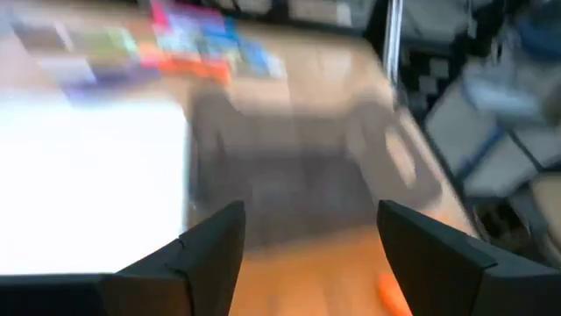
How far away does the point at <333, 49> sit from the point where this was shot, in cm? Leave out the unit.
53
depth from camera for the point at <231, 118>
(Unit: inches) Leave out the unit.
11
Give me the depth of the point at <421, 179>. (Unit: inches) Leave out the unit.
9
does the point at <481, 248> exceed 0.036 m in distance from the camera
Yes.
